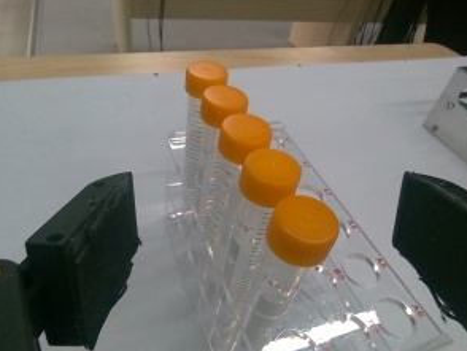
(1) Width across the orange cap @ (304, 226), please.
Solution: My estimate is 0.8 inches.
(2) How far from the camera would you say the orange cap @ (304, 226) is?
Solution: Maybe 4.0 inches.
